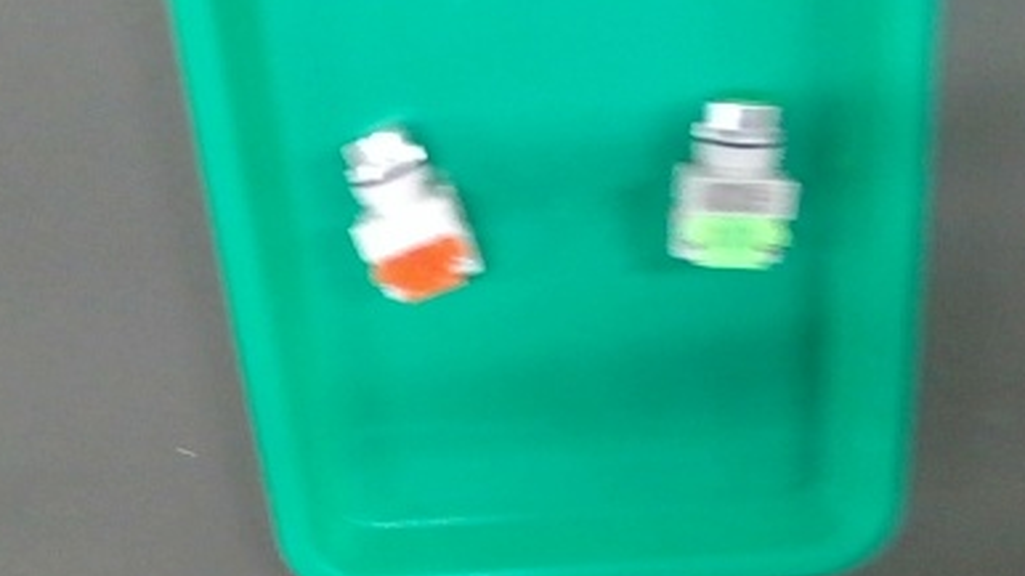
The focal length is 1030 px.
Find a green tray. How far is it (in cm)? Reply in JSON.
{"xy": [527, 516], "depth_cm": 47.1}
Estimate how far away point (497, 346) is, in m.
0.44
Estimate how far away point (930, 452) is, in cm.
45.0
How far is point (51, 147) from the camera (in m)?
0.42
